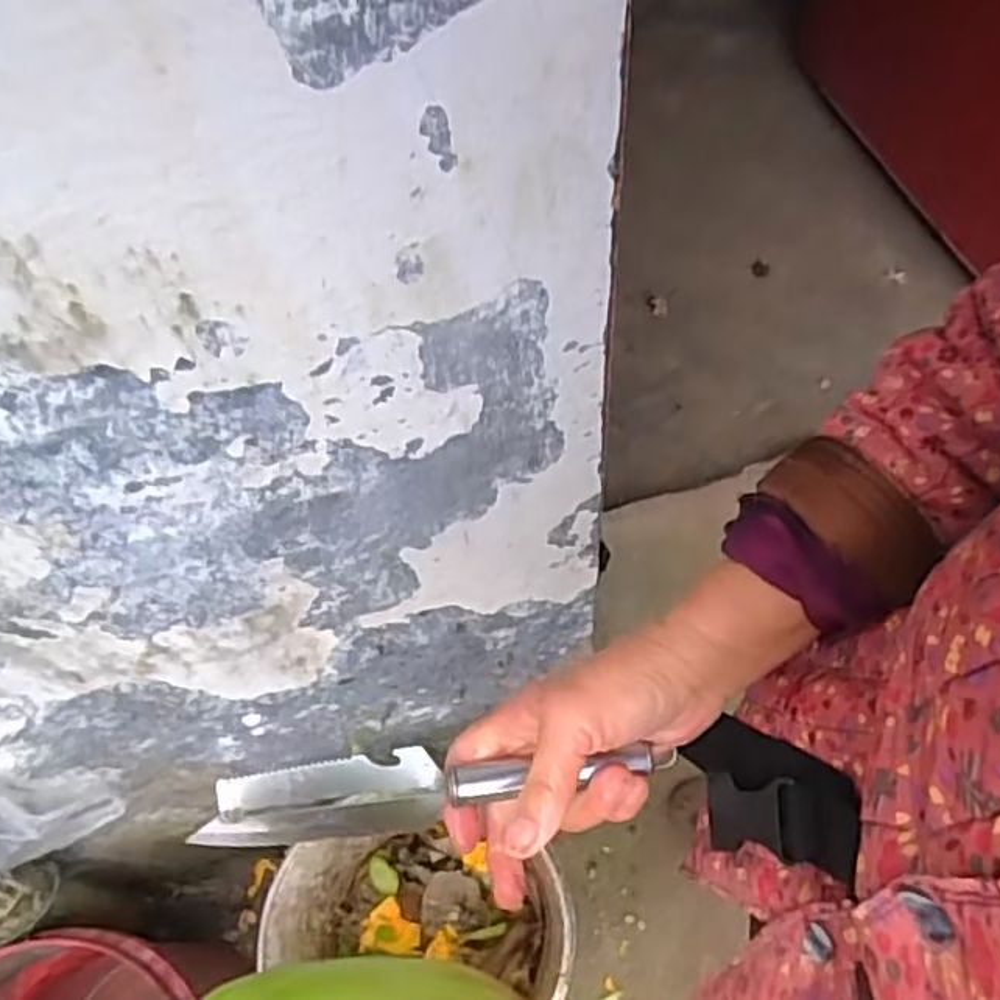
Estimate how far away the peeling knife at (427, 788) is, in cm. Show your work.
Edges: (186, 838), (674, 761)
True size across the line of sight ~ 22.6 cm
Size in the image = sqrt((674 - 186)**2 + (838 - 761)**2) = 494 px
Focal length ~ 900 px
Depth = focal length * true size / size in the image = 900 * 22.6 / 494 = 41.2 cm
